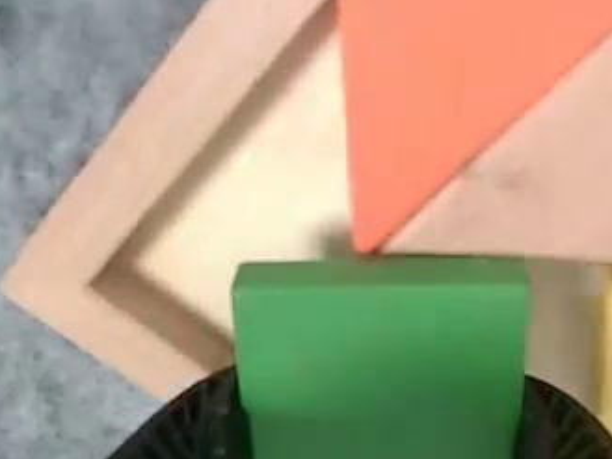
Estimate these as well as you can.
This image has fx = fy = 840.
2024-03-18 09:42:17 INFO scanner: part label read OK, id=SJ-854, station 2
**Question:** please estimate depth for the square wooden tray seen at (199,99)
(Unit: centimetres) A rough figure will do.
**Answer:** 11 centimeters, roughly.

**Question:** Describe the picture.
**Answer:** A gripper holds a green block over a wooden tray containing flat puzzle pieces, on a grey speckled surface.

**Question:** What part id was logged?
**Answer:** SJ-854

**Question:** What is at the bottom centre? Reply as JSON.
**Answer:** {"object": "green block"}

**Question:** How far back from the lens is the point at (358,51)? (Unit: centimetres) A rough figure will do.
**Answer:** The point at (358,51) sits about 10 centimeters away.

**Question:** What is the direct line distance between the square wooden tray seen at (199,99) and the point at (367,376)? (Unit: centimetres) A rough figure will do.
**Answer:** It's about 4 centimeters.

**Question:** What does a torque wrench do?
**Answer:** It tightens a bolt or nut to a set torque.

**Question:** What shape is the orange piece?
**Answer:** A triangle

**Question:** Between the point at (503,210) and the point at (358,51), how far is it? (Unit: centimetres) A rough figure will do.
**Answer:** Estimated: 3 centimeters.

